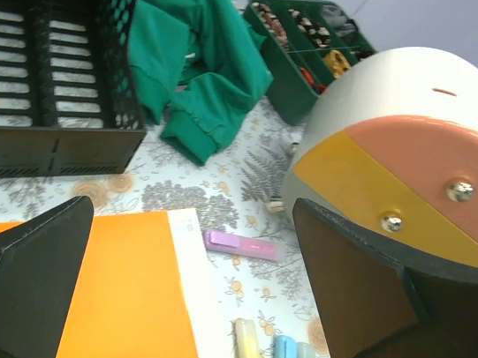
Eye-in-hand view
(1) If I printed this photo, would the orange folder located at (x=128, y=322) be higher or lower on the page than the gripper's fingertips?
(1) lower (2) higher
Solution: 1
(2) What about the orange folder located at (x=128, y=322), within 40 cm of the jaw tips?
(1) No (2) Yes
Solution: 2
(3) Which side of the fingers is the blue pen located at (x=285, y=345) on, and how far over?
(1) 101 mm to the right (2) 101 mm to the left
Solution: 1
